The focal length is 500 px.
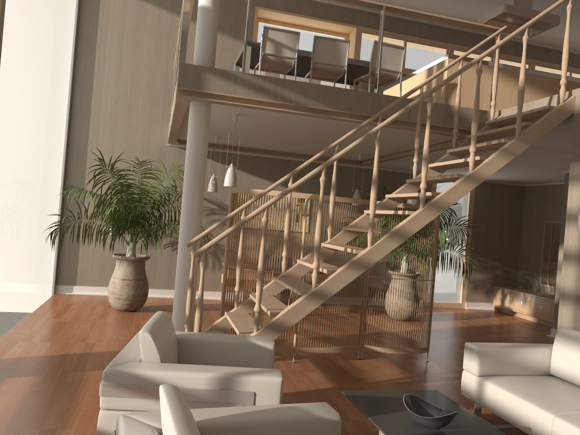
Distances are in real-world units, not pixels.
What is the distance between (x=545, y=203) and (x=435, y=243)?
4841 millimetres

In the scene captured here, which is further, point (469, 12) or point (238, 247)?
point (469, 12)

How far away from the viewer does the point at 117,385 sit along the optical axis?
246cm

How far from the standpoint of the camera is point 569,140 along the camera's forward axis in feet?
16.5

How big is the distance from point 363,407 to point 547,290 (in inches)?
280

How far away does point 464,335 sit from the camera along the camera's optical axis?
6.86m

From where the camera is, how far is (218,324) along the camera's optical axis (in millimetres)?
4492

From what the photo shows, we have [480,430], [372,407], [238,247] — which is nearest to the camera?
[480,430]

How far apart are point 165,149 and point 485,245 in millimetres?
6001

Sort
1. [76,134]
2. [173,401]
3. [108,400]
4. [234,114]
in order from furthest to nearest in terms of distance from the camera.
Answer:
[76,134] → [234,114] → [108,400] → [173,401]

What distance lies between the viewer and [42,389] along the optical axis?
364cm

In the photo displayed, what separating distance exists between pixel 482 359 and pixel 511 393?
364 millimetres

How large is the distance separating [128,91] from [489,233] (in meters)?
6.81

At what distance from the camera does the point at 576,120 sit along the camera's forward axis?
429 cm

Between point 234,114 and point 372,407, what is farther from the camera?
point 234,114

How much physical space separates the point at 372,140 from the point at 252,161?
2410 millimetres

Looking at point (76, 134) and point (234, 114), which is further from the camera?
point (76, 134)

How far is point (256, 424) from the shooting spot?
1.98m

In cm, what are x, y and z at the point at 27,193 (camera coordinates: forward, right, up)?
(544, -284, 25)

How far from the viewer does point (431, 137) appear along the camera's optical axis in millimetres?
5910

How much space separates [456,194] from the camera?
404 centimetres

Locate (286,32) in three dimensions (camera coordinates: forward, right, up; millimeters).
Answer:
(5650, -41, 2087)

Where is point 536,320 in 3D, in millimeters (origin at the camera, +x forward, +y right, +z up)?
(8378, 4114, -1724)
